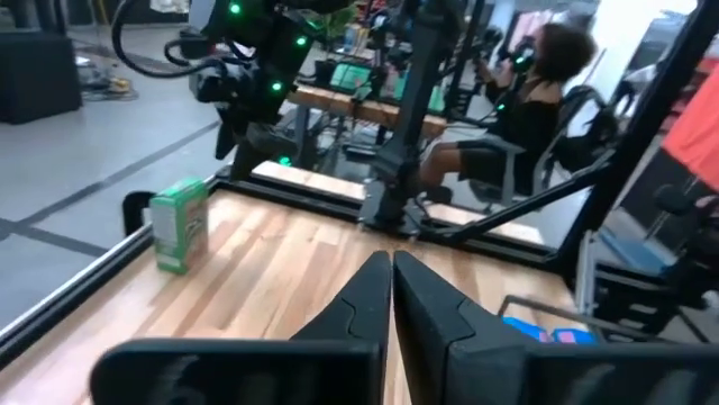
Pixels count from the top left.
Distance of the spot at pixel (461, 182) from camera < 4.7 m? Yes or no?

yes

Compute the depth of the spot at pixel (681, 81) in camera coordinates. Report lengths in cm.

The camera is 54.3 cm from the spot at pixel (681, 81).

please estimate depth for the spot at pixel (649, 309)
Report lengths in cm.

72.8 cm.

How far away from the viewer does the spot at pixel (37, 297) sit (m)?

The depth is 1.438 m.

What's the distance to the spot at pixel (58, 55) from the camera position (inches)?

107.5 in or so.

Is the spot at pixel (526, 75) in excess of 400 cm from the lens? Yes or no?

no

